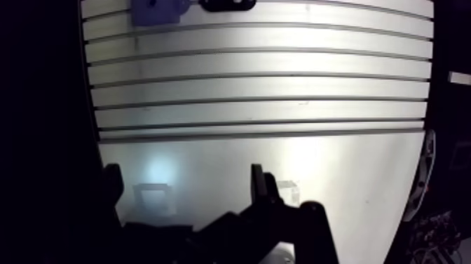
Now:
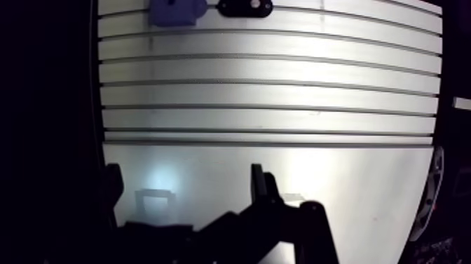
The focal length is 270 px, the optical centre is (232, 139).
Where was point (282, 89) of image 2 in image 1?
[270, 81]
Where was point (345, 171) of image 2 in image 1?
[337, 157]
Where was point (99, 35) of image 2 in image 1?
[85, 38]
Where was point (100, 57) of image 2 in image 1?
[88, 60]
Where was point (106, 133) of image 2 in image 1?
[100, 133]
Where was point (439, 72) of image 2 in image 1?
[430, 57]
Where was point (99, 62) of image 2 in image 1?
[87, 64]
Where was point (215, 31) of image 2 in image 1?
[200, 27]
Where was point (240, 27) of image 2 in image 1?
[225, 21]
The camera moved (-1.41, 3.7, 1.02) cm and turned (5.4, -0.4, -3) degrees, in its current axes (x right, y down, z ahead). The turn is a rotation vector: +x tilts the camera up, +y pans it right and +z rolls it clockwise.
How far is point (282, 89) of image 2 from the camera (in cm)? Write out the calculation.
In image 1: (270, 81)
Lens distortion: small
Corrected for the turn = (270, 81) rotated by (-5.4, 0.4, 3) degrees = (274, 109)
Shift in y = 109 - 89 = 20 px
Pixels from centre = 109 - 139 = -30 px
Depth = (focal length · move down - pixels from centre · move ahead) / shift = (270 · 3.7 - (-30) · 1.02) / 20 = (999 - (-30.6)) / 20 = 1029.6 / 20 = 51.5 cm
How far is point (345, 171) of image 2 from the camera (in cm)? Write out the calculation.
In image 1: (337, 157)
Lens distortion: too large to triangulate
Depth ≈ 56.1 cm
